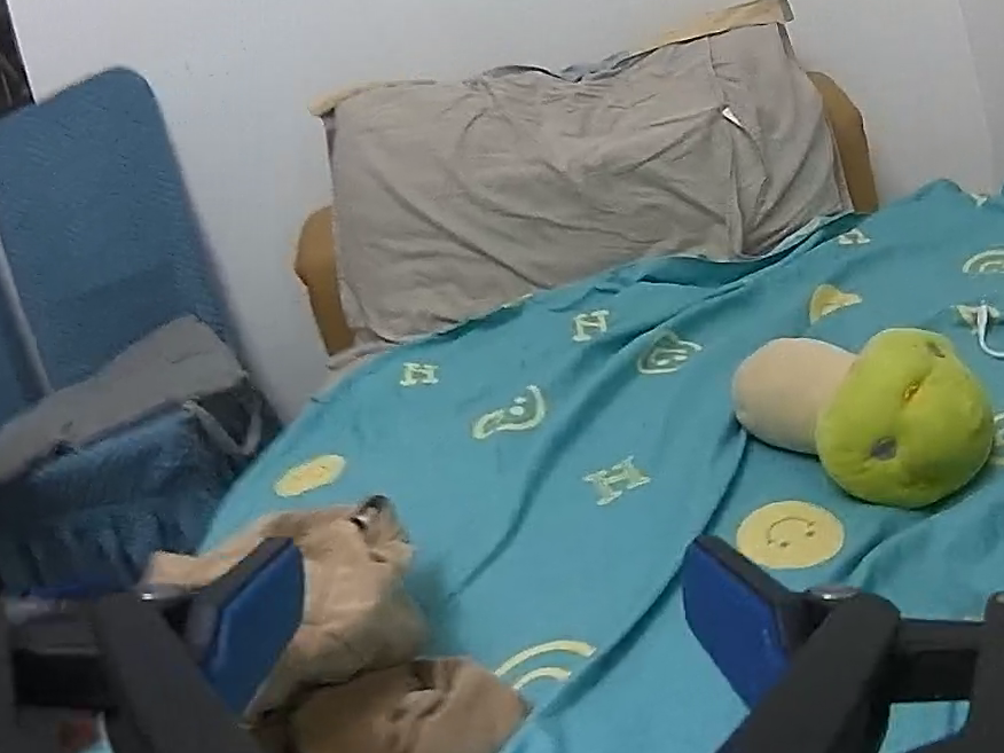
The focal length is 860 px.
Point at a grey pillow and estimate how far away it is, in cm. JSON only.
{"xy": [473, 195], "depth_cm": 108.8}
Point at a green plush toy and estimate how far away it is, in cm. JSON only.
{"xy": [893, 417], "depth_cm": 48.8}
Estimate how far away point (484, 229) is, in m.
1.09
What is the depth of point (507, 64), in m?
1.17
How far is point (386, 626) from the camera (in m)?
0.39
